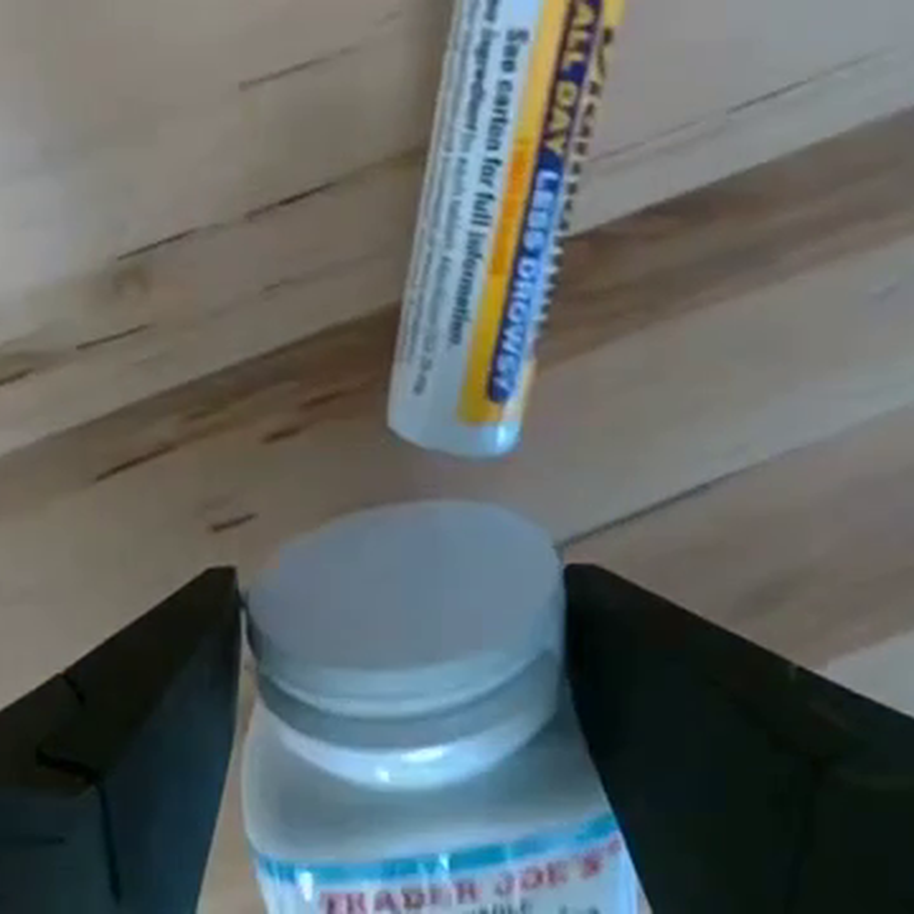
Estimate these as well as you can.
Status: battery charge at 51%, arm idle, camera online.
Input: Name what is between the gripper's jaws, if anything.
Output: a Trader Joe's bottle
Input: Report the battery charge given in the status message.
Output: 51%
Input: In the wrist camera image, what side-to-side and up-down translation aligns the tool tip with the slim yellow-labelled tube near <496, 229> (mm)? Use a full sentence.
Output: The sideways and vertical offset from the gripper's axis to the slim yellow-labelled tube near <496, 229> is 7 mm to the right and 47 mm up.
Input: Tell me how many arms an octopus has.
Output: An octopus has eight arms.
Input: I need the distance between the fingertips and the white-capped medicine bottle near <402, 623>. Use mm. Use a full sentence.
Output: The white-capped medicine bottle near <402, 623> lies roughly 16 mm from the fingertips.
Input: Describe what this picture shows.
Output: A white Trader Joe's bottle sits between two black gripper jaws, with a white, yellow and blue tube just beyond it on a wooden surface.
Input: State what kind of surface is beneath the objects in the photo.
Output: a wooden surface
